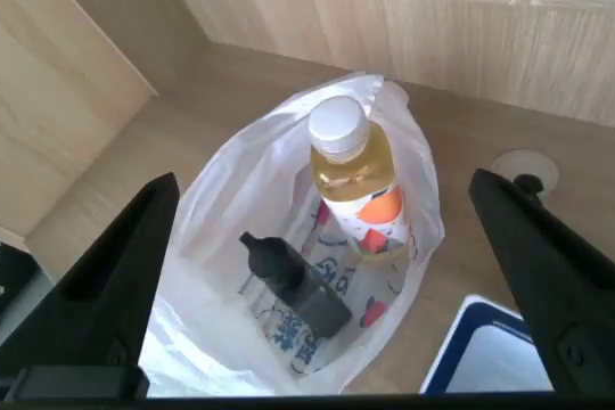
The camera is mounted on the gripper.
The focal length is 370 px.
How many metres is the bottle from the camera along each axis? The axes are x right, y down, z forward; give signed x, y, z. (0.043, -0.030, 0.263)
